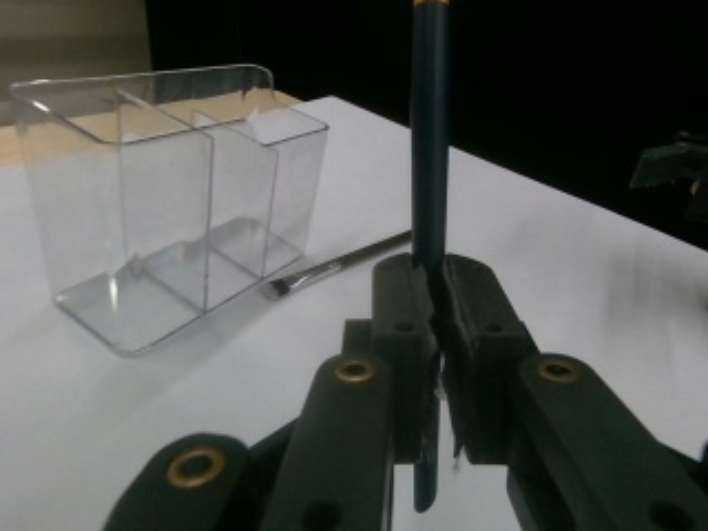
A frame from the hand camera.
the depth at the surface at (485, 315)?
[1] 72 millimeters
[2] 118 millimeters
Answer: [1] 72 millimeters
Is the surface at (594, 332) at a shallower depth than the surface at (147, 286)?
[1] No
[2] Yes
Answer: [1] No
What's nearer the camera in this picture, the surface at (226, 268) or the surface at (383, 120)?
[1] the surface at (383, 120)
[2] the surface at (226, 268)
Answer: [2] the surface at (226, 268)
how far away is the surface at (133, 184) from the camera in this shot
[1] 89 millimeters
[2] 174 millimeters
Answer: [2] 174 millimeters
